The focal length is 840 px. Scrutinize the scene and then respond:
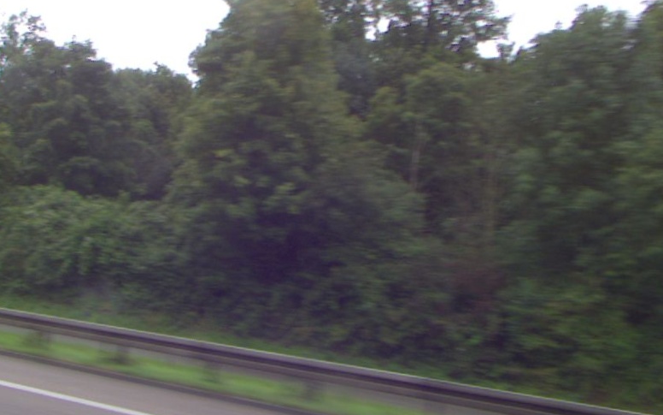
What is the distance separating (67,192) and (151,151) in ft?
56.2

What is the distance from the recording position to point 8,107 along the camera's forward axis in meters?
51.6

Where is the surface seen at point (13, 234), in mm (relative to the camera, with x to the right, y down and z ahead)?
(-14134, 1105, 36358)

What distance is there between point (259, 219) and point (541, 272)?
35.6ft

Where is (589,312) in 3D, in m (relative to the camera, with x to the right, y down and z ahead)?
(8.55, 3.43, 28.96)

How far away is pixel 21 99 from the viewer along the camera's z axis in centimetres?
4871

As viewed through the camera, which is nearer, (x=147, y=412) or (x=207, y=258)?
(x=147, y=412)

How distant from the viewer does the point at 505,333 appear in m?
29.3

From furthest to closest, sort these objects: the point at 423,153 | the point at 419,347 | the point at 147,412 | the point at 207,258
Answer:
the point at 423,153
the point at 207,258
the point at 419,347
the point at 147,412

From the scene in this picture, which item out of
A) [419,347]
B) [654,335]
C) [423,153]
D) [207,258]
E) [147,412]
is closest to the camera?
[147,412]

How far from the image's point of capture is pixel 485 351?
29375 millimetres

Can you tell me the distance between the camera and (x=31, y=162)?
47390mm

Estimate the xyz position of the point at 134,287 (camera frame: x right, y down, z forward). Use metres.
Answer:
(-8.16, 3.15, 34.20)

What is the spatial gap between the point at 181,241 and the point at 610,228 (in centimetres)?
1744

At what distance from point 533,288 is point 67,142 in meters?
28.3

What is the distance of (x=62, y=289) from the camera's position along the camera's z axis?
3564cm

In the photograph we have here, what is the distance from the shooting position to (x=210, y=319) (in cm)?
3297

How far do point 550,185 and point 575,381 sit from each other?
7131 mm

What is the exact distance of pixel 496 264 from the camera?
30164mm

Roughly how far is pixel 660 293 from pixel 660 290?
0.18 meters

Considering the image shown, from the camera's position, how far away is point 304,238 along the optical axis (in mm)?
33139
